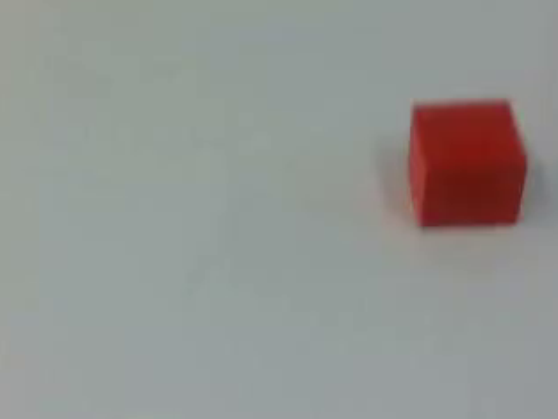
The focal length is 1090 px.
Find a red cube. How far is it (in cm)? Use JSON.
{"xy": [464, 156], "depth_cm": 53.7}
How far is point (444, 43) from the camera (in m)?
0.681
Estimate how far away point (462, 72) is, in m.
0.660
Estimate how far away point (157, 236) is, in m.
0.578
